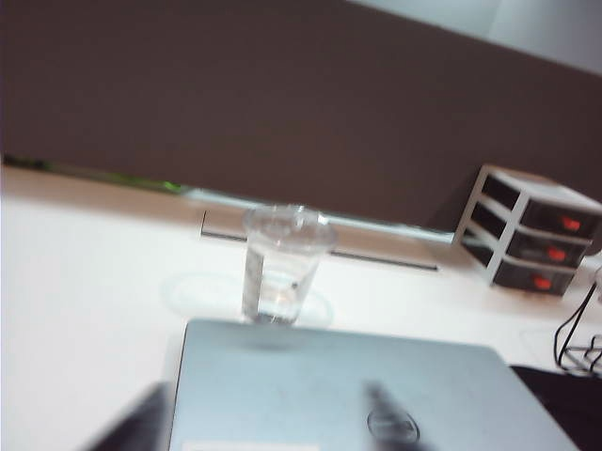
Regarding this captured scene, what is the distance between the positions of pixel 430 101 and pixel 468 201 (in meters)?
0.196

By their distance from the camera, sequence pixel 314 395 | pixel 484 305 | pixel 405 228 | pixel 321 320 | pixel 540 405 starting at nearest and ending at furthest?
1. pixel 314 395
2. pixel 540 405
3. pixel 321 320
4. pixel 484 305
5. pixel 405 228

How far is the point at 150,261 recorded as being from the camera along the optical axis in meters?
0.504

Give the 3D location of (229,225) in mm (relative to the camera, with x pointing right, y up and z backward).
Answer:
(-122, 1, -650)

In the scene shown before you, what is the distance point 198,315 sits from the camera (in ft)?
1.411

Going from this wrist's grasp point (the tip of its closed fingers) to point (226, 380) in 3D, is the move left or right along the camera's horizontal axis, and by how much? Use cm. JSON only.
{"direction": "left", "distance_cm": 5.4}

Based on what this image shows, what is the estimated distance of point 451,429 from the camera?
33.6 cm

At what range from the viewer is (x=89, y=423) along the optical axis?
291 mm

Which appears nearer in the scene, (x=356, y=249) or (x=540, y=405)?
(x=540, y=405)

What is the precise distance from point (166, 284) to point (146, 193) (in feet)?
0.912

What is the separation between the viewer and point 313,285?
0.542m

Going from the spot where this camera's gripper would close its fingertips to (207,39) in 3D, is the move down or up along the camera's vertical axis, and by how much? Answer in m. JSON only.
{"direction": "up", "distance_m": 0.301}

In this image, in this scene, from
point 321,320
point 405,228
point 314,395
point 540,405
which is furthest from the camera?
point 405,228

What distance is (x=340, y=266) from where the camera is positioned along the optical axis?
0.611 metres

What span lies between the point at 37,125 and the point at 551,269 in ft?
2.611

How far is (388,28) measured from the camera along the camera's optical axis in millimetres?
623

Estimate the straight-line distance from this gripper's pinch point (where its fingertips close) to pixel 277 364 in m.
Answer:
0.273

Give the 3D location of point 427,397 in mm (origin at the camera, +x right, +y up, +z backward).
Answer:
(100, -145, -363)

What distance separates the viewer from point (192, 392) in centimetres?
30.8

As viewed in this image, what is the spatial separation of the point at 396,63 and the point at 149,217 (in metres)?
0.430

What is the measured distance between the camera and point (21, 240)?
0.480 meters

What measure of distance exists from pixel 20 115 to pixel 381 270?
573 mm

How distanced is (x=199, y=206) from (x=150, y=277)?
241 mm

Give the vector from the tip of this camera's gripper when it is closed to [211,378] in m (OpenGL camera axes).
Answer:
(-0.065, -0.077, -0.231)

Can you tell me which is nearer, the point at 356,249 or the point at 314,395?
the point at 314,395

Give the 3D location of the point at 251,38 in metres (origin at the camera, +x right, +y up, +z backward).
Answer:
(-0.082, 0.267, -0.610)

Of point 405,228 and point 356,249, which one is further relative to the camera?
point 405,228
